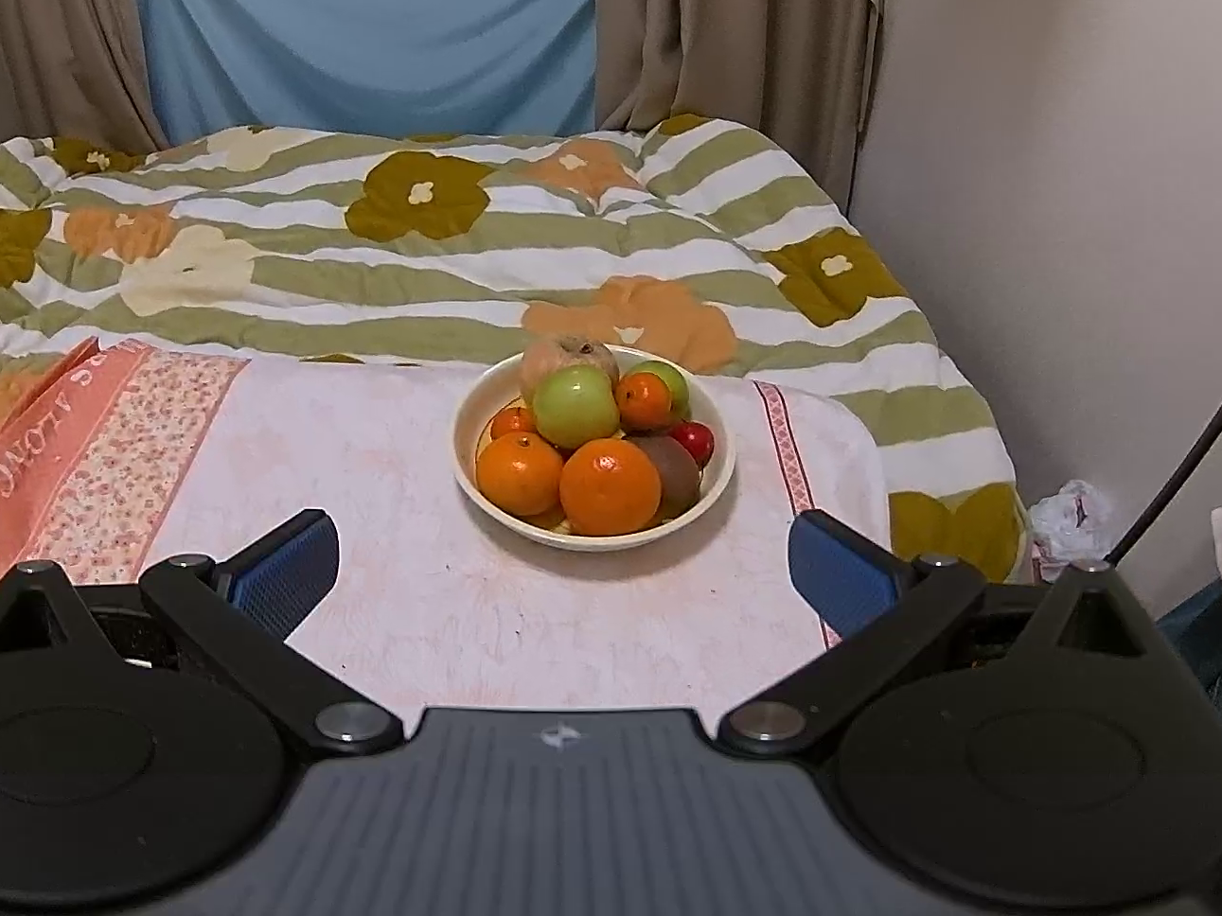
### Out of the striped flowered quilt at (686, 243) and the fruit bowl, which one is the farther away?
The striped flowered quilt

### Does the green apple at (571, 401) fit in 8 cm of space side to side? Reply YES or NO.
YES

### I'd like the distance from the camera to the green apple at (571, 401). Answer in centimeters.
44.2 cm

